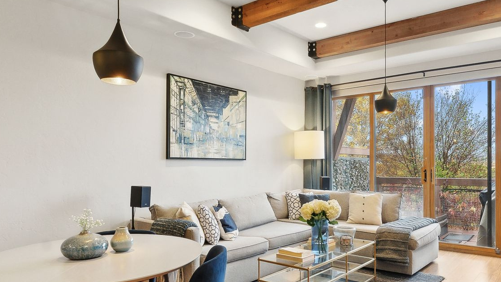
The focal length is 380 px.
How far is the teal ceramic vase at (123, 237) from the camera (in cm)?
209.2
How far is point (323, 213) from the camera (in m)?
3.416
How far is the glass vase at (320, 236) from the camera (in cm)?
341.4
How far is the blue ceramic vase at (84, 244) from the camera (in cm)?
192.8
